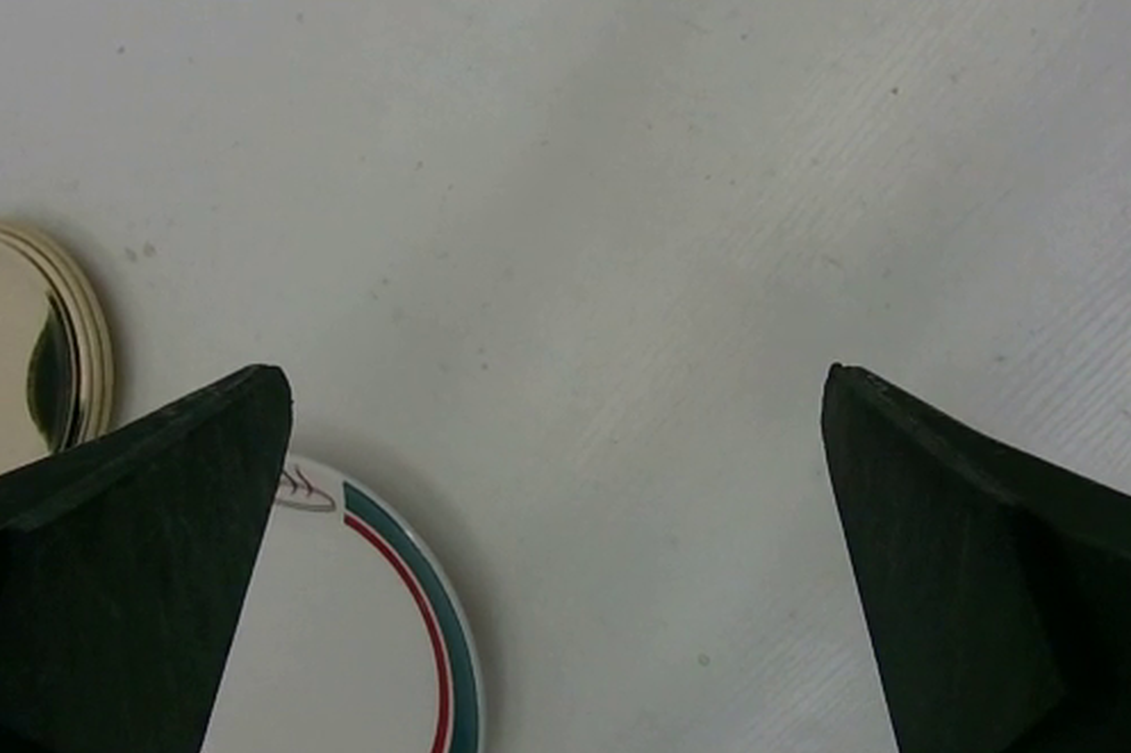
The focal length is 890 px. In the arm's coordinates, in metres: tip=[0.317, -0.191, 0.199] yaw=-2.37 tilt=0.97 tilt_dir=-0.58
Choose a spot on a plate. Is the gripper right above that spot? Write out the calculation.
Plate: pixel (349, 701)
Going straight down, the gripper lands at: (731, 353)
Error right in the picture ≈ -0.169 m
Error up in the picture ≈ -0.152 m
Picture right, in the arm's axes = (cos(yaw), sin(yaw)) = (cos(-2.37), sin(-2.37)) = (-0.717, -0.697)
Picture up, in the arm's axes = (-sin(yaw), cos(yaw)) = (0.697, -0.717)
Move = error right * picture right + error up * picture up = -0.169 * (-0.717, -0.697) + (-0.152) * (0.697, -0.717) = (0.015, 0.227) m
New position = tip + move = (0.317, -0.191) + (0.015, 0.227) = (0.332, 0.036) m
Length of the move = sqrt(0.015^2 + 0.227^2) = 0.227 m
Lined up (within 0.02 m)? 0.227 >= 0.02, so no
